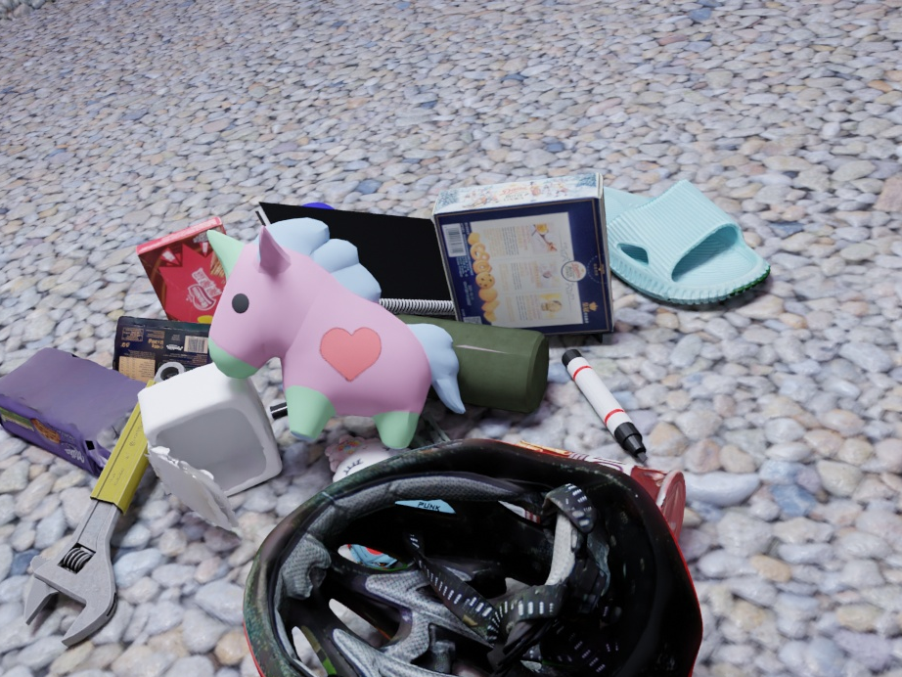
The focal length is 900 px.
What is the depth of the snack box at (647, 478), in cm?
64.4
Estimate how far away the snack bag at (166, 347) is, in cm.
91.1
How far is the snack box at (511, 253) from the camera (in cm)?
80.6
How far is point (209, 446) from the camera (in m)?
0.69
